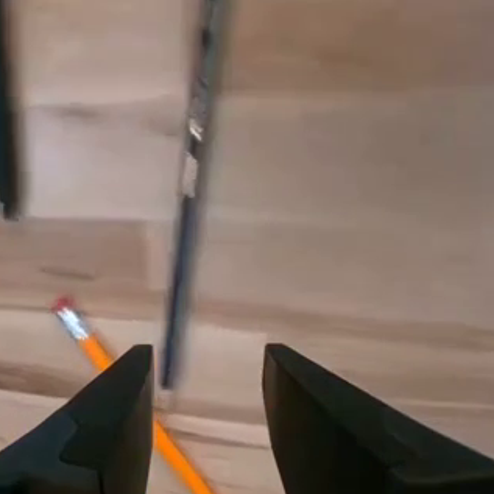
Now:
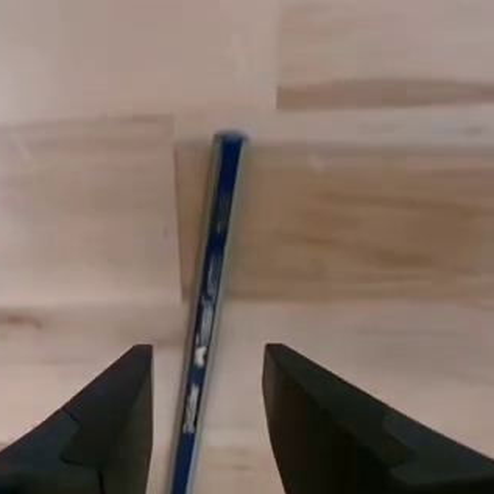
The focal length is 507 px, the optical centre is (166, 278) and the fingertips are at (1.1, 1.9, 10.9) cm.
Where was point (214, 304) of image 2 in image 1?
[208, 94]
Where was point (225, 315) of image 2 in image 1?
[216, 103]
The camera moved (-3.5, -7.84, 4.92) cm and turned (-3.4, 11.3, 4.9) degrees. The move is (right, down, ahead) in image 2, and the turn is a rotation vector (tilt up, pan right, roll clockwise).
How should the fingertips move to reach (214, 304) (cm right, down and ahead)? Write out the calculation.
Match in image 1: (208, 94)
Lens distortion: small
Corrected for the turn = (208, 94) rotated by (3.4, -11.3, -4.9) degrees = (90, 59)
Shift in y = 59 - 304 = -245 px
Pixels from centre = 59 - 278 = -219 px
Depth = (focal length × move down - pixels from centre × move ahead) / shift = (507 × (-7.84) - (-219) × 4.92) / (-245) = (-3974.88 - (-1077.48)) / (-245) = -2897.4 / (-245) = 11.8 cm
Right of the camera = (x - centre x) × depth / focal length = (214 - 166) × 11.8 / 507 = 1.1 cm
Down from the camera = (y - centre y) × depth / focal length = (304 - 278) × 11.8 / 507 = 0.6 cm
Offset = (right, down, depth) - fingertips = (1.1, 0.6, 11.8) - (1.1, 1.9, 10.9) = (0.0, -1.3, 0.9) cm
Between the fingers? maybe
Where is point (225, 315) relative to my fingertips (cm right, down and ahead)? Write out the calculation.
Match in image 1: (216, 103)
Lens distortion: small
Corrected for the turn = (216, 103) rotated by (3.4, -11.3, -4.9) degrees = (99, 69)
Shift in y = 69 - 315 = -246 px
Pixels from centre = 69 - 278 = -209 px
Depth = (focal length × move down - pixels from centre × move ahead) / shift = (507 × (-7.84) - (-209) × 4.92) / (-246) = (-3974.88 - (-1028.28)) / (-246) = -2946.6 / (-246) = 12.0 cm
Right of the camera = (x - centre x) × depth / focal length = (225 - 166) × 12.0 / 507 = 1.4 cm
Down from the camera = (y - centre y) × depth / focal length = (315 - 278) × 12.0 / 507 = 0.9 cm
Offset = (right, down, depth) - fingertips = (1.4, 0.9, 12.0) - (1.1, 1.9, 10.9) = (0.3, -1.0, 1.1) cm
Between the fingers? maybe
